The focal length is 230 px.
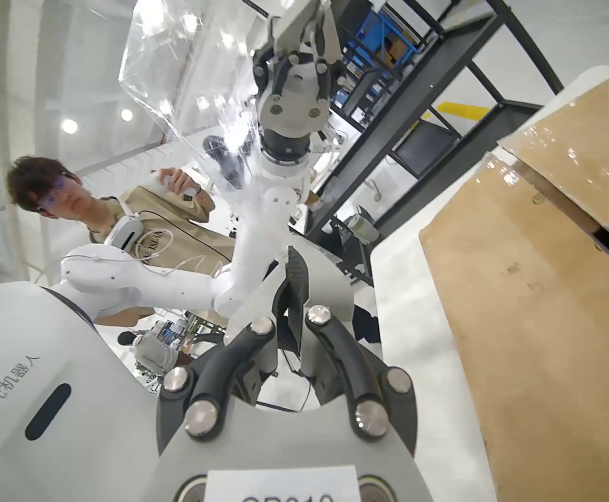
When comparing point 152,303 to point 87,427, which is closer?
point 87,427

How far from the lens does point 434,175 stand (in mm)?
916

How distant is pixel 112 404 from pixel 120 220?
0.631m

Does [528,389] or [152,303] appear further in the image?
[152,303]

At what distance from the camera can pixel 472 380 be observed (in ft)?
0.544

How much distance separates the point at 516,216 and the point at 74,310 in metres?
0.535

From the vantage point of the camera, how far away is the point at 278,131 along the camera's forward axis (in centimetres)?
23.6

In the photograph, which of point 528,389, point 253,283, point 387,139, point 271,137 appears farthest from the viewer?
point 387,139

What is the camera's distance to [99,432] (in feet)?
0.871

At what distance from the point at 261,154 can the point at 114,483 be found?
415 mm

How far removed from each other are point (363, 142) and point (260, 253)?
694 mm

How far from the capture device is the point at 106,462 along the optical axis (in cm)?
25.3

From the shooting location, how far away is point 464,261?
217mm

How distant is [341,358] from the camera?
78mm

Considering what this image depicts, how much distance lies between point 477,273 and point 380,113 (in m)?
0.824

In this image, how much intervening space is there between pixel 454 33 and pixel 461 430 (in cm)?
99.0

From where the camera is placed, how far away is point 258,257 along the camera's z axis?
405mm

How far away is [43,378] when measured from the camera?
249mm

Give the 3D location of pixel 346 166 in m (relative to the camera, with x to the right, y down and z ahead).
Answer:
(0.205, -0.344, 0.886)

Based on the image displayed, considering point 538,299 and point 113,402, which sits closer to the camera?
point 538,299

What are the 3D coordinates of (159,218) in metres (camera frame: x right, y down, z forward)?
(-0.474, -0.128, 0.810)

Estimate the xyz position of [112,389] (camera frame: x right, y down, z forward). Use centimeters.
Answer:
(-24.1, 17.8, 30.4)

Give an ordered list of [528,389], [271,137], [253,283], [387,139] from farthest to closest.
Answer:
1. [387,139]
2. [253,283]
3. [271,137]
4. [528,389]
